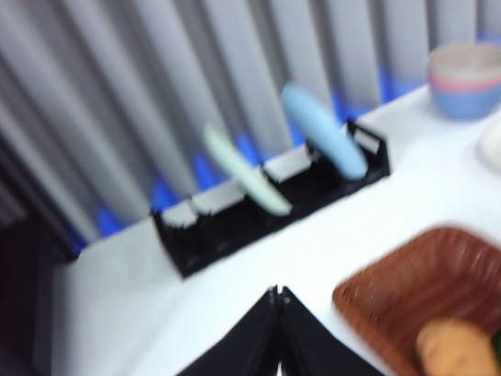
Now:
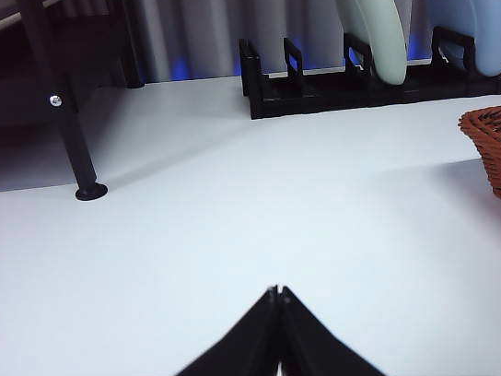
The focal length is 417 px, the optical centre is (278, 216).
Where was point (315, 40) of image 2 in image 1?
[213, 159]
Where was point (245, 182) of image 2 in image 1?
hidden
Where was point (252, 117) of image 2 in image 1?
[183, 275]
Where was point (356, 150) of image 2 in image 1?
hidden
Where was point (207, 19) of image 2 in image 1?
[115, 181]
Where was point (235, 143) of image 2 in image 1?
[175, 317]
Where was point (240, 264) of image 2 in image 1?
out of view
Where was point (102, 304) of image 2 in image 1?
out of view
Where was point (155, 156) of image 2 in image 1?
[115, 356]
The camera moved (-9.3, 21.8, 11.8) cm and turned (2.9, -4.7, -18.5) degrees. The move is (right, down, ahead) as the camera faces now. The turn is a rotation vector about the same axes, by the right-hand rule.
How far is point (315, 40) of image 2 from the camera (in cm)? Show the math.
Same point in image 1: (213, 159)
Lens distortion: small
Without the rotation = (213, 159) rotated by (-2.9, 4.7, 18.5) degrees = (265, 168)
Parallax in y = 168 − 40 = 128 px
Pixels from centre = 168 − 216 = -48 px
Depth = (focal length × move down − pixels from centre × move ahead) / parallax = (417 × 21.8 − (-48) × 11.8) / 128 = (9090.6 − (-566.4)) / 128 = 9657 / 128 = 75.4 cm
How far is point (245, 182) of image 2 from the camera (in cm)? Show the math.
Same point in image 1: hidden, so can't triangulate
Depth ≈ 41.9 cm
